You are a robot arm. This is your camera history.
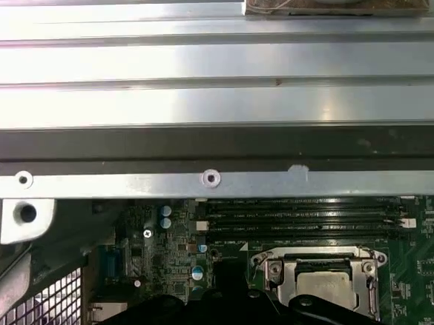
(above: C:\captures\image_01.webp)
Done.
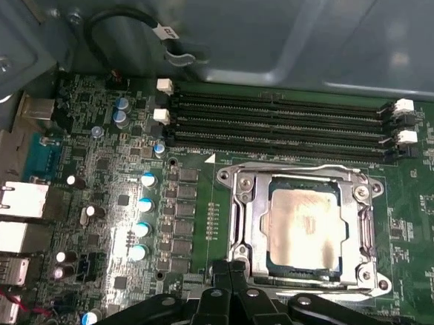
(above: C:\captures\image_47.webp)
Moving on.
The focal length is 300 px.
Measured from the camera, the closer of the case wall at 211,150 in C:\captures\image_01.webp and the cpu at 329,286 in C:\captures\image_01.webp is the case wall.
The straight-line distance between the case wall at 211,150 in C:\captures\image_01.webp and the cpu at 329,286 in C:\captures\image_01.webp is 18 centimeters.
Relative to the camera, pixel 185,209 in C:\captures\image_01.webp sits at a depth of 22 centimeters.
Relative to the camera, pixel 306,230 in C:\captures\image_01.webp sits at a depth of 22 centimeters.
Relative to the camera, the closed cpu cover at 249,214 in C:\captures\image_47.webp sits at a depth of 17 centimeters.
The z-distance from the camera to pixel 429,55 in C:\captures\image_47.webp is 16 centimeters.
